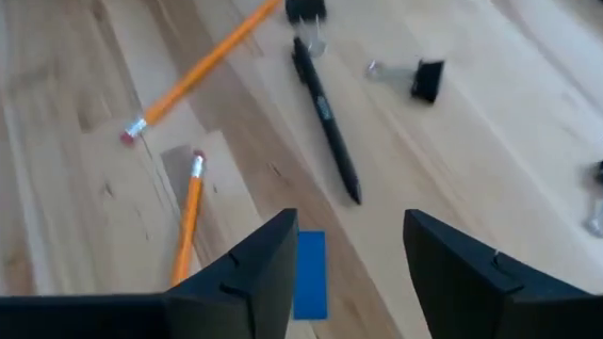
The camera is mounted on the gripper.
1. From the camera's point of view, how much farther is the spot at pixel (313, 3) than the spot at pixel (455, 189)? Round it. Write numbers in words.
six centimetres
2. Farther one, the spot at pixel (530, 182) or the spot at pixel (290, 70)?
the spot at pixel (290, 70)
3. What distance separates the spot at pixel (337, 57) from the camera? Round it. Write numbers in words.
twenty-eight centimetres
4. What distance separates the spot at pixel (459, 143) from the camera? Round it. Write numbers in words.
twenty-five centimetres
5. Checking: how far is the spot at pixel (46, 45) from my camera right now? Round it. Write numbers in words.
twenty-nine centimetres
